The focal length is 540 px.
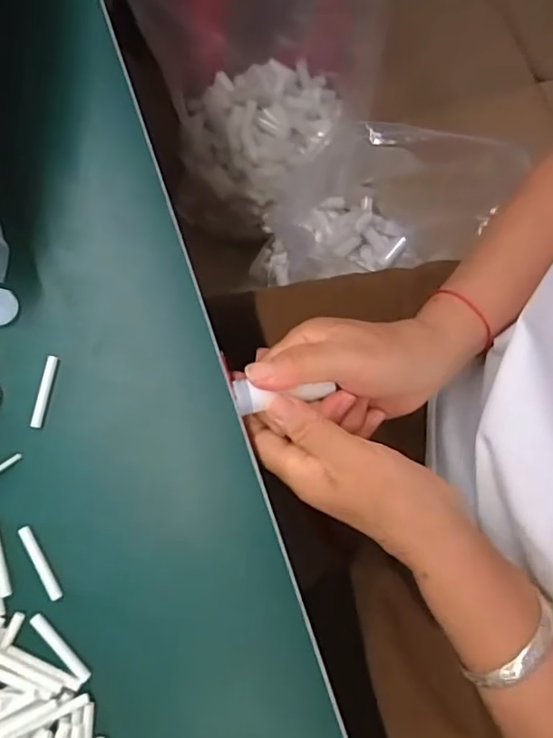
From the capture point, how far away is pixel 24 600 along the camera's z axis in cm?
27.4

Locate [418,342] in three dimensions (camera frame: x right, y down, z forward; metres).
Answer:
(0.081, -0.015, 0.306)

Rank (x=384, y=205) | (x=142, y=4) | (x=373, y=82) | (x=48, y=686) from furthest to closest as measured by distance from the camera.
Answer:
(x=373, y=82) → (x=384, y=205) → (x=142, y=4) → (x=48, y=686)

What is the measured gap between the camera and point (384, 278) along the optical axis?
51.2 centimetres

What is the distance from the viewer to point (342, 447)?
28.3 centimetres

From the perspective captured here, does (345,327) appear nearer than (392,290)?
Yes

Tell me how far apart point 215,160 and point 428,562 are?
831 mm

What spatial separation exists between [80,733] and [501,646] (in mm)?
211

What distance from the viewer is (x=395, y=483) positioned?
0.274 metres

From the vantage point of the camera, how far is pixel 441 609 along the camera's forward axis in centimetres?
27.9

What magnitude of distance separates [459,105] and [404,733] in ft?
3.894

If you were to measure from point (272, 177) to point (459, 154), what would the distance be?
346 millimetres

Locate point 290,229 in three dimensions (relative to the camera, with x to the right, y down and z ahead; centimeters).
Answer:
(1.6, -16.0, 61.4)

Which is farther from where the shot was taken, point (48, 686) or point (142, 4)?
point (142, 4)

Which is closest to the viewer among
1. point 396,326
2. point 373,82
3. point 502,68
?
point 396,326

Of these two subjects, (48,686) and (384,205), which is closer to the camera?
(48,686)

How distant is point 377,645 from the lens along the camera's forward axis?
1.239 feet

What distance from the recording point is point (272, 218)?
60.3cm

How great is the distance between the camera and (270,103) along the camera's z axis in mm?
944

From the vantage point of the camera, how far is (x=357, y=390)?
0.304 metres

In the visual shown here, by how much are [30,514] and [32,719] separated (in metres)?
0.095

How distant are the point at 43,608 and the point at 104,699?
0.054m

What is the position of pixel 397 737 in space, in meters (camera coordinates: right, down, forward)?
(0.078, 0.237, 0.344)
